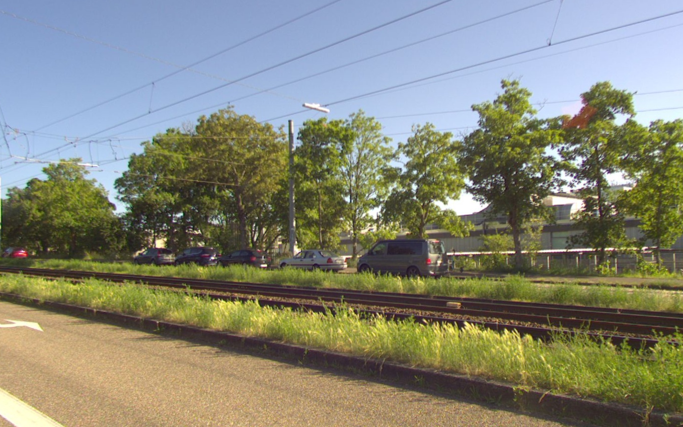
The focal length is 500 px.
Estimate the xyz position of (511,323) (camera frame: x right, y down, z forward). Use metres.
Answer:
(3.14, 1.98, 9.05)

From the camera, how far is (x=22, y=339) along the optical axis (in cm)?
805

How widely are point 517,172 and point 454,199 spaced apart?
6700mm

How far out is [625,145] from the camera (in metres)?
25.5

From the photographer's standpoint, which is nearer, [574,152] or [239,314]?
[239,314]

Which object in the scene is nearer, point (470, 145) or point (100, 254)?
point (470, 145)

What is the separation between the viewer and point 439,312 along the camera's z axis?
1106 centimetres

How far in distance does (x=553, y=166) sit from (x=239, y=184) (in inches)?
1008

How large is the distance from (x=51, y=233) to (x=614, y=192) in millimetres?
74235

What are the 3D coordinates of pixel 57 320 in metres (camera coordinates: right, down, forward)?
(-5.97, 2.18, 10.37)

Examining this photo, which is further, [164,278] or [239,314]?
[164,278]

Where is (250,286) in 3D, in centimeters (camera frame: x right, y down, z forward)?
(-354, 275, 1919)

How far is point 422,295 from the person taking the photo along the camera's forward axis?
14225 mm

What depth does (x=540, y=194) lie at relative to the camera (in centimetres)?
2424

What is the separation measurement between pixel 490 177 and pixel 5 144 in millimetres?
23037

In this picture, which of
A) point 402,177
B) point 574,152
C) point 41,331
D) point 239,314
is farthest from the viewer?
point 402,177

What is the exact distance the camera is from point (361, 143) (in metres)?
41.8

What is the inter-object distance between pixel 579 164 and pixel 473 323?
21.2 meters

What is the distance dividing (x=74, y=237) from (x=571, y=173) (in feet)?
202

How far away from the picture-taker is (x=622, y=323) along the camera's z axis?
861 cm

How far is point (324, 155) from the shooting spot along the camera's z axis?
1374 inches

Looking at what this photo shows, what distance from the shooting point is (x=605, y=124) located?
27018 millimetres

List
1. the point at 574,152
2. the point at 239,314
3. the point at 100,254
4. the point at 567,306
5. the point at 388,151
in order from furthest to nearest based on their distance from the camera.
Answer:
1. the point at 100,254
2. the point at 388,151
3. the point at 574,152
4. the point at 567,306
5. the point at 239,314
